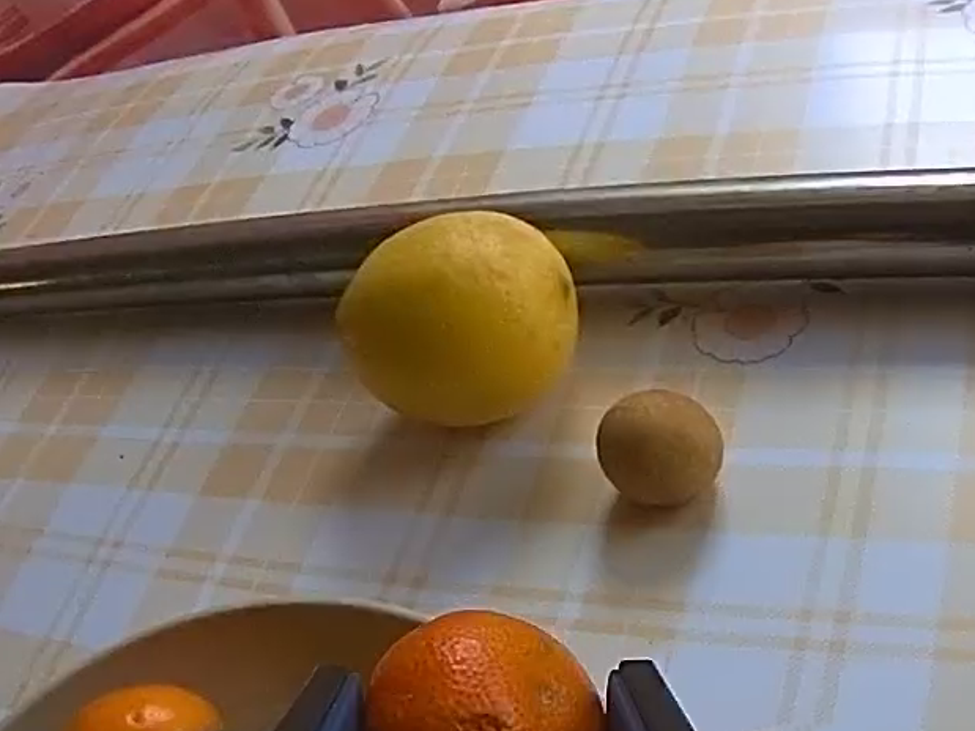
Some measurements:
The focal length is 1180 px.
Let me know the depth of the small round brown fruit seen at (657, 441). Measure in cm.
26.4 centimeters
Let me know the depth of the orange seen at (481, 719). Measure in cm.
13.1 centimeters
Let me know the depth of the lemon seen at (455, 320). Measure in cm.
28.4 centimeters
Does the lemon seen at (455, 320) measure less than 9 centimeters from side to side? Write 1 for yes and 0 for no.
1
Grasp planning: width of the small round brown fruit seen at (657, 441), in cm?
2.9 centimeters
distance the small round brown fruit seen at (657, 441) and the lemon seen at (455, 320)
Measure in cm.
5.8 centimeters
